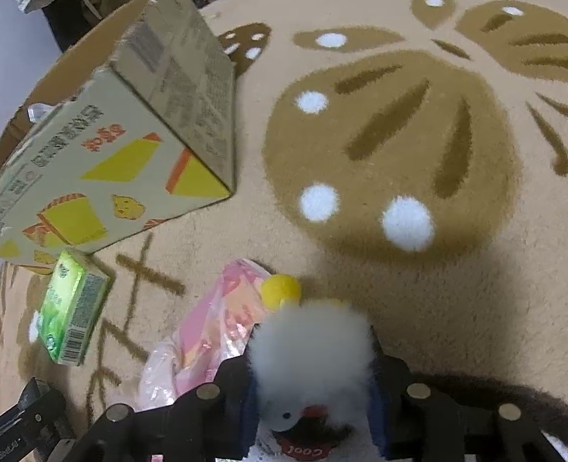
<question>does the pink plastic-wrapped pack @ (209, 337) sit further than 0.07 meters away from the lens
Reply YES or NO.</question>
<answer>YES</answer>
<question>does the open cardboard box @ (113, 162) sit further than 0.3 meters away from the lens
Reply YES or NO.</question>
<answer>NO</answer>
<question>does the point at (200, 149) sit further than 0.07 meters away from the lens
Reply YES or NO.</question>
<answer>YES</answer>
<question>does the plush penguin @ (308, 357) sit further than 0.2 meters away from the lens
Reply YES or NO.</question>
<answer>NO</answer>
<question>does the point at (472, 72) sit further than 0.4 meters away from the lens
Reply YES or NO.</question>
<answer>NO</answer>
